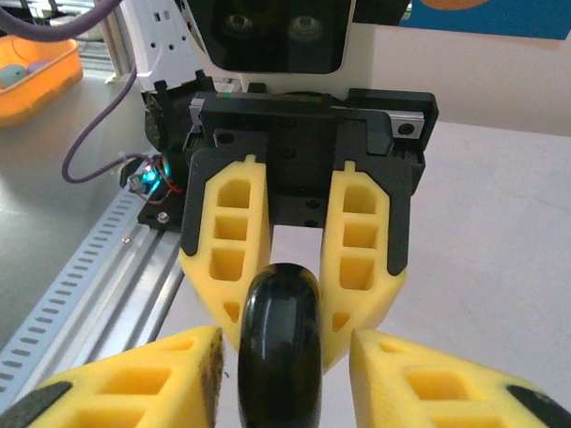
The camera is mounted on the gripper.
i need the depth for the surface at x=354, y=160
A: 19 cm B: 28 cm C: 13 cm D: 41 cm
C
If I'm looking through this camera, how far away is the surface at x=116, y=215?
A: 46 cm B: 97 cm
A
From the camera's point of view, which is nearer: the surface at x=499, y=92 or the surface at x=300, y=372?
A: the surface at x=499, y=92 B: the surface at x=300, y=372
B
